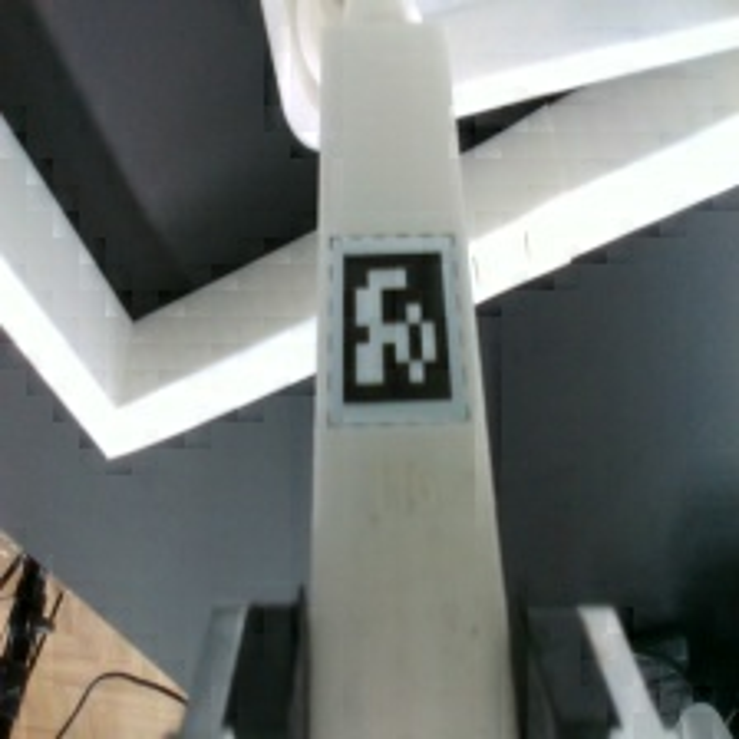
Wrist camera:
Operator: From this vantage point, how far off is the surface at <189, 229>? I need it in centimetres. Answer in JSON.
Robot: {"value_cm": 23.5}
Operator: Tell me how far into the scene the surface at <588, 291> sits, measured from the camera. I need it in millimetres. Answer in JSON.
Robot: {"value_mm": 260}
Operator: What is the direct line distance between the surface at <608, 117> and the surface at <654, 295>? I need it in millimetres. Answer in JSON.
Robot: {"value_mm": 92}
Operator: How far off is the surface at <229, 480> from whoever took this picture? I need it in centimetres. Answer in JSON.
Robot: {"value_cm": 33.1}
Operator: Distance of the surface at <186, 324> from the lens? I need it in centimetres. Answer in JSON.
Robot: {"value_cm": 24.6}
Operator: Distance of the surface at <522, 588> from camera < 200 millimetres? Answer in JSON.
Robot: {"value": false}
